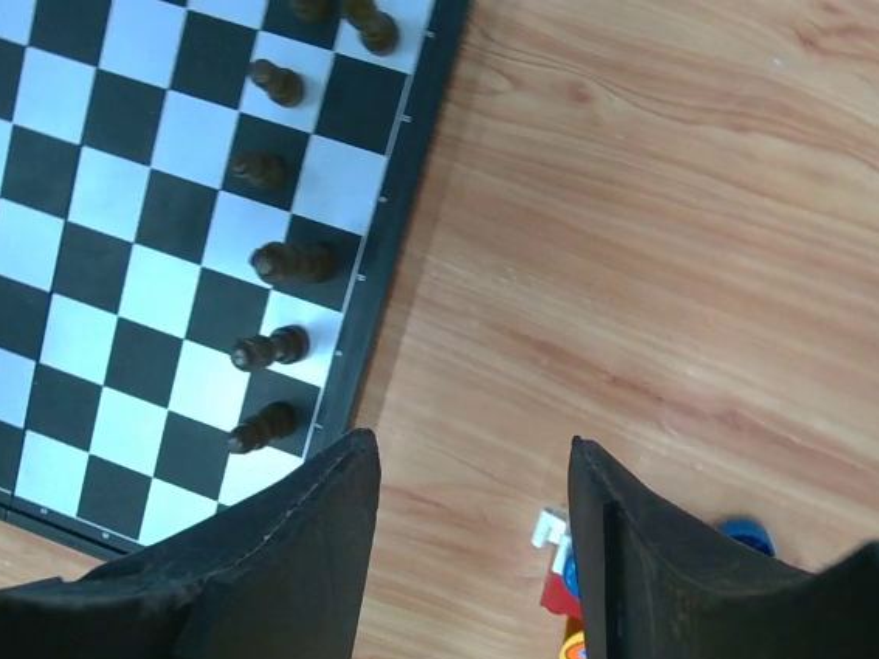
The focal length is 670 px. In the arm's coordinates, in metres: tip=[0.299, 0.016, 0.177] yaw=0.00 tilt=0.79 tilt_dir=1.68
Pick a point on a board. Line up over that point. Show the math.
Board: pixel (50, 203)
Where the gripper would land: (527, 373)
Error right in the image ≈ -0.224 m
Error up in the image ≈ 0.082 m
Image right, in the arm's axes = (cos(yaw), sin(yaw)) = (cos(0.00), sin(0.00)) = (1.000, 0.000)
Image up, in the arm's axes = (-sin(yaw), cos(yaw)) = (0.000, 1.000)
Move = error right * image right + error up * image up = -0.224 * (1.000, 0.000) + 0.082 * (0.000, 1.000) = (-0.224, 0.082) m
Goal = tip + move = (0.299, 0.016) + (-0.224, 0.082) = (0.075, 0.098) m
Distance to move = sqrt((-0.224)^2 + 0.082^2) = 0.239 m
Already lined up (within 0.02 m)? 0.239 >= 0.02, so no
